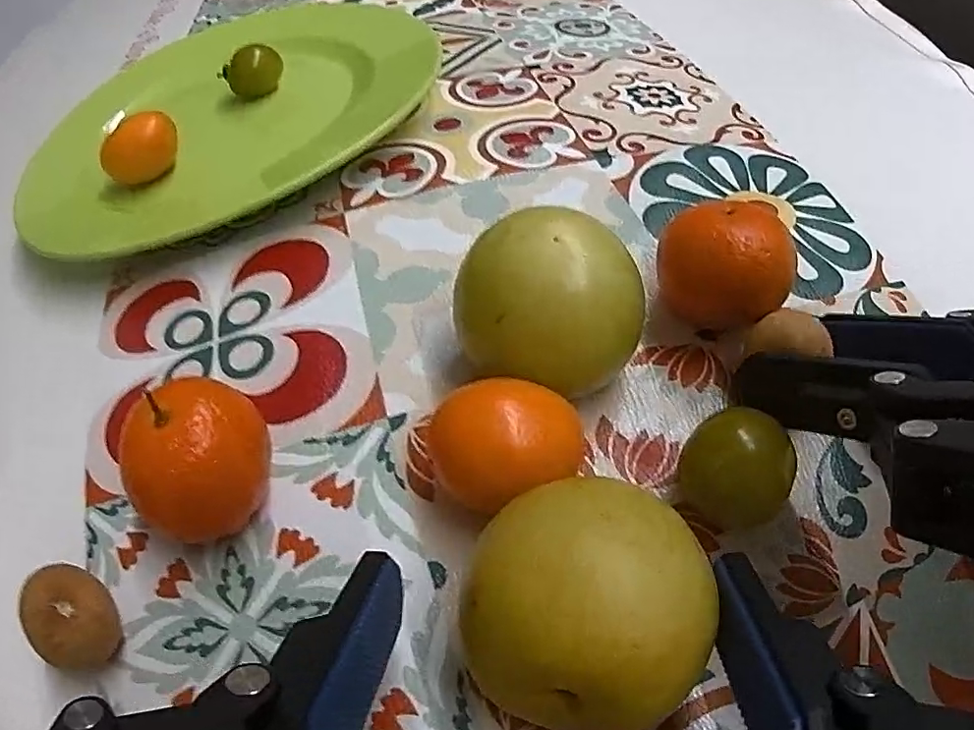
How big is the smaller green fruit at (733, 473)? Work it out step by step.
Real size ≈ 2.7 cm
Opposite edges: (702, 513), (776, 422)
Size in pixels = √((776 − 702)² + (513 − 422)²) = 117 px
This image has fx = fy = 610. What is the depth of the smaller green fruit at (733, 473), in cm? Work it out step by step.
Distance from the camera = focal length × real size / size in pixels = 610 × 2.7 / 117 = 14.1 cm
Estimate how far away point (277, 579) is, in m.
0.132
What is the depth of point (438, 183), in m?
0.211
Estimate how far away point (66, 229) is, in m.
0.177
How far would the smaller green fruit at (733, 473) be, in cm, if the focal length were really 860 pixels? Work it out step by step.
Distance from the camera = focal length × real size / size in pixels = 860 × 2.7 / 117 = 19.8 cm
